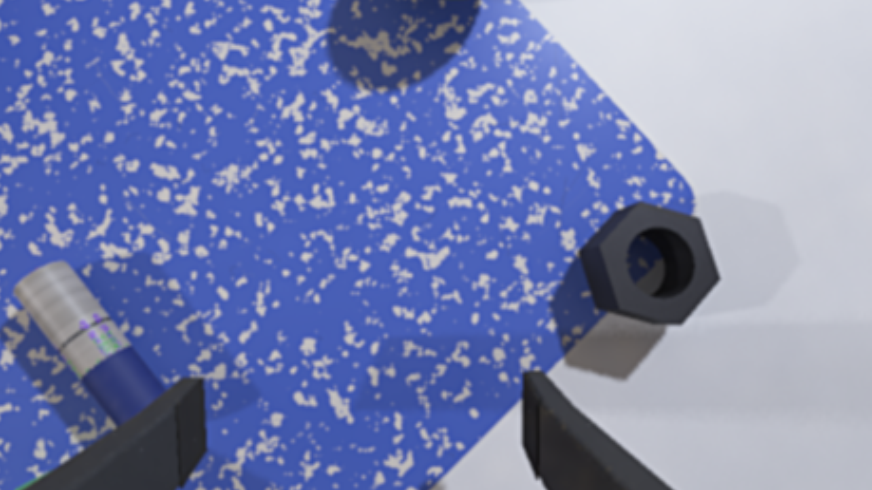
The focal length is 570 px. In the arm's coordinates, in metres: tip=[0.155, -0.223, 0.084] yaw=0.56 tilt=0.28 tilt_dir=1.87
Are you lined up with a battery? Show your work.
Battery: pixel (88, 340)
Going straight down, the gripper lands at: (364, 394)
Error right in the image ≈ -0.072 m
Error up in the image ≈ 0.018 m
Image right, in the arm's axes = (cos(yaw), sin(yaw)) = (cos(0.56), sin(0.56)) = (0.847, 0.531)
Image up, in the arm's axes = (-sin(yaw), cos(yaw)) = (-0.531, 0.847)
Move = error right × image right + error up × image up = -0.072 × (0.847, 0.531) + 0.018 × (-0.531, 0.847) = (-0.071, -0.023) m
Target = tip + move = (0.155, -0.223) + (-0.071, -0.023) = (0.084, -0.246) m
Length of the move = √((-0.071)² + (-0.023)²) = 0.075 m
Lined up (within 0.02 m)? 0.075 ≥ 0.02, so no
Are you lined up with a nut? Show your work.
Nut: pixel (677, 257)
Going straight down, the gripper lands at: (364, 394)
Error right in the image ≈ 0.094 m
Error up in the image ≈ 0.039 m
Image right, in the arm's axes = (cos(yaw), sin(yaw)) = (cos(0.56), sin(0.56)) = (0.847, 0.531)
Image up, in the arm's axes = (-sin(yaw), cos(yaw)) = (-0.531, 0.847)
Move = error right × image right + error up × image up = 0.094 × (0.847, 0.531) + 0.039 × (-0.531, 0.847) = (0.059, 0.083) m
Target = tip + move = (0.155, -0.223) + (0.059, 0.083) = (0.214, -0.140) m
Length of the move = √(0.059² + 0.083²) = 0.102 m
Lined up (within 0.02 m)? 0.102 ≥ 0.02, so no
